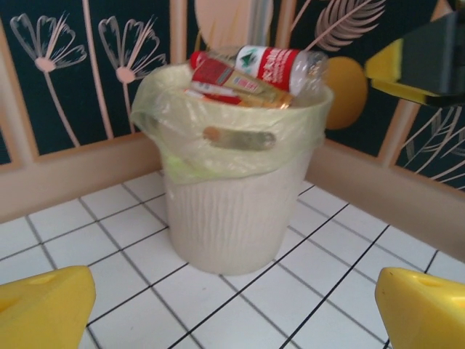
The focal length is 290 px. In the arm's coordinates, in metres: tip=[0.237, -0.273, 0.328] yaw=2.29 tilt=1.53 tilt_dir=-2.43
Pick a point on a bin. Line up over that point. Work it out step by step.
Bin: pixel (232, 211)
Going straight down, the gripper lands: below the image
Gap right in the image ≈ 0.016 m
Gap up in the image ≈ 0.253 m
Image right, in the arm's axes = (cos(yaw), sin(yaw)) = (cos(2.29), sin(2.29)) = (-0.659, 0.752)
Image up, in the arm's axes = (-sin(yaw), cos(yaw)) = (-0.752, -0.659)
Move = gap right × image right + gap up × image up = 0.016 × (-0.659, 0.752) + 0.253 × (-0.752, -0.659) = (-0.201, -0.155) m
Target = tip + move = (0.237, -0.273) + (-0.201, -0.155) = (0.036, -0.428) m
Length of the move = √((-0.201)² + (-0.155)²) = 0.254 m
Lined up to begin with (within 0.02 m)? 0.254 ≥ 0.02, so no
